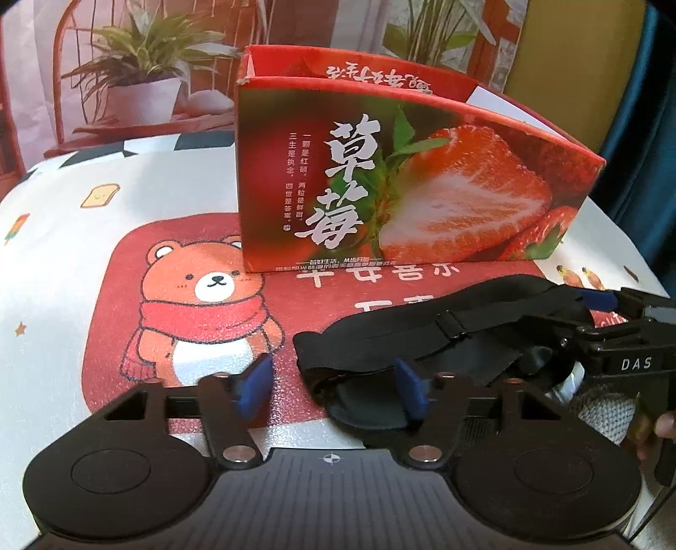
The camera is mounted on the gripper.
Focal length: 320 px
Going by depth from the camera, is the cartoon bear seen at 203,321 the nearer one relative to the backdrop picturing potted plants seen at 143,55?
yes
What depth does the camera see the red strawberry box seen at 401,178 at? Answer in centimetres.
17.0 cm
The spot at pixel 123,244 and the spot at pixel 74,195: which one is nearer to the camera?
the spot at pixel 123,244
Depth to the black sleep mask seen at 423,334, please. Answer in centimetres.
16.4 cm
